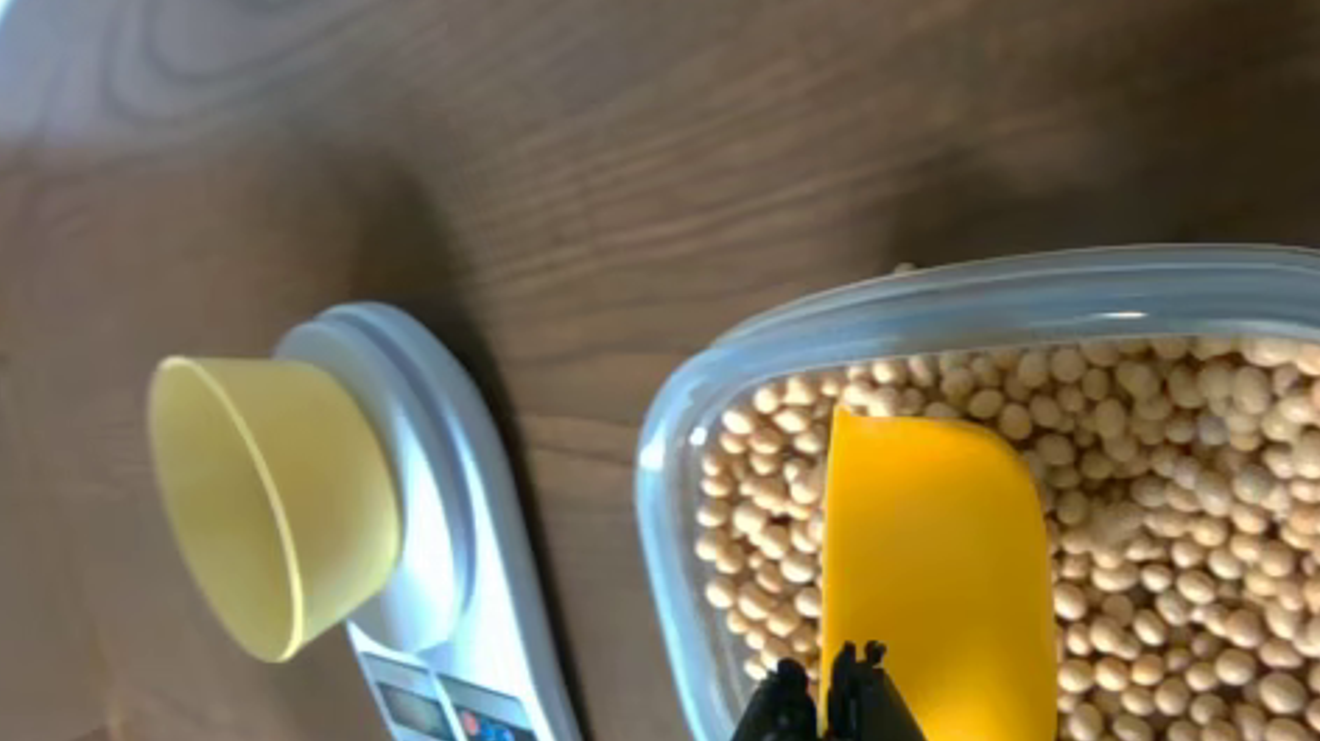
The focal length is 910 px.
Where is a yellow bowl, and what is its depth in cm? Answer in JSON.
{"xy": [267, 454], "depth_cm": 30.1}
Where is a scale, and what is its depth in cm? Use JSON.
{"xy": [454, 647], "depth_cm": 37.7}
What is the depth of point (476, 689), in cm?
37.7
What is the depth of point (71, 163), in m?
0.61
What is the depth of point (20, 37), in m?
0.61
